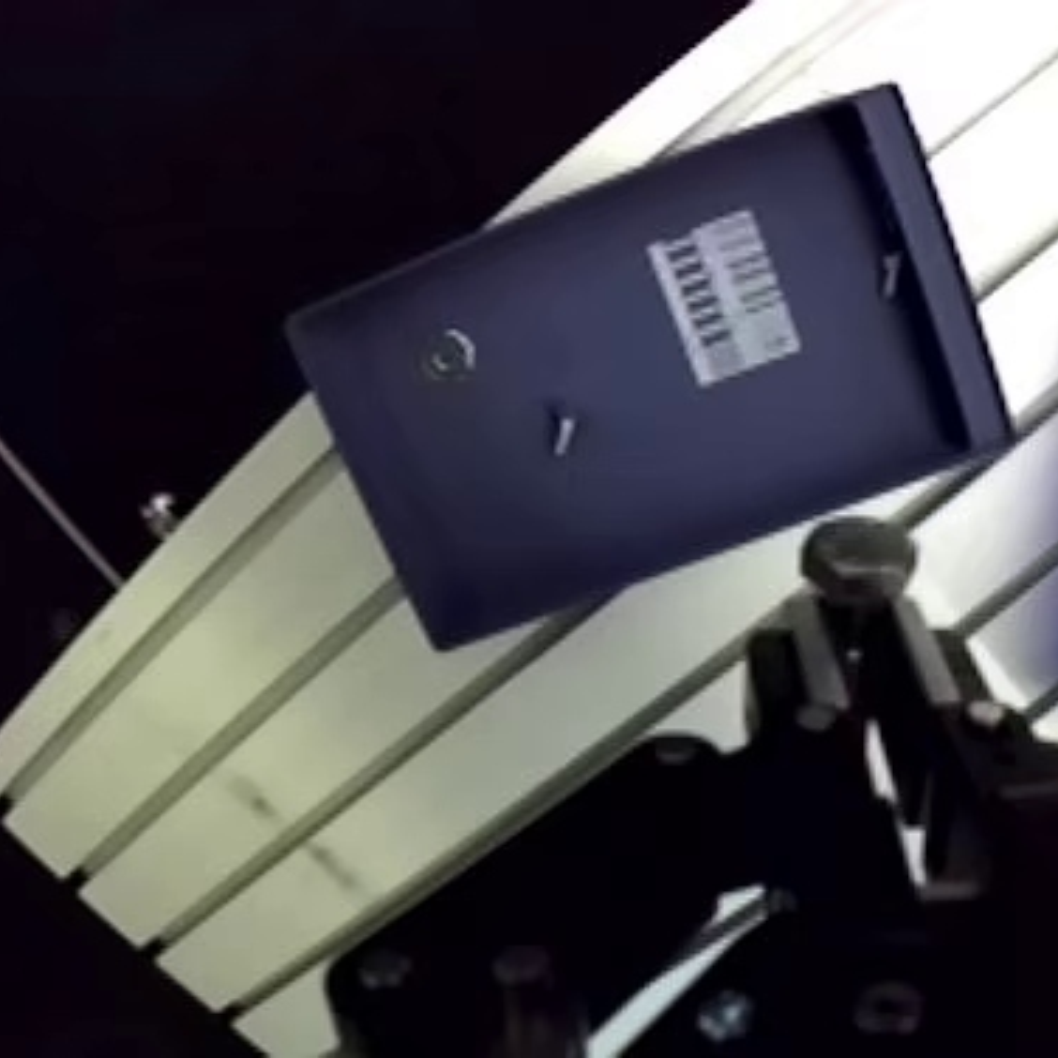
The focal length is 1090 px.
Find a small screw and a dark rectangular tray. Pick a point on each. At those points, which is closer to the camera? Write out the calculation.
Small screw: pixel (893, 1000), depth ≈ 8.1 cm
Dark rectangular tray: pixel (637, 381), depth ≈ 36.2 cm
Comparison: 8.1 < 36.2
Closer: small screw
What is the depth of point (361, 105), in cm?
123.3
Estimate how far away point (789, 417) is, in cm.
36.5
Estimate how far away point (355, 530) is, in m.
0.384
